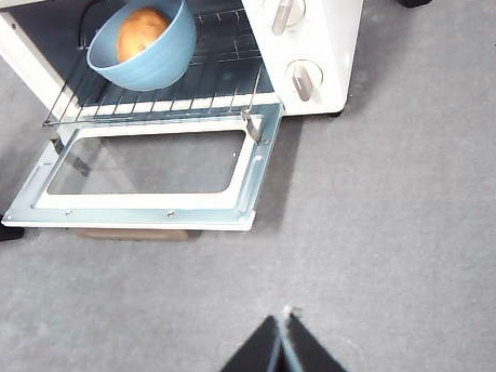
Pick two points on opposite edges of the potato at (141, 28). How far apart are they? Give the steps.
Physical size ≈ 6.0 cm
Endpoints: (117, 53), (158, 12)
Apparent size = √((158 − 117)² + (53 − 12)²) = 58 px
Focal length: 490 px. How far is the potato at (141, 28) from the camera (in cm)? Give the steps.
Distance from the camera = focal length × physical size / apparent size = 490 × 6.0 / 58 = 50.7 cm
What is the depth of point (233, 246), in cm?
48.7
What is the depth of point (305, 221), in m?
0.480
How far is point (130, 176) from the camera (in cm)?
58.2
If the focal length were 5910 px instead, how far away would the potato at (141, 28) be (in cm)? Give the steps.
Distance from the camera = focal length × physical size / apparent size = 5910 × 6.0 / 58 = 611.4 cm
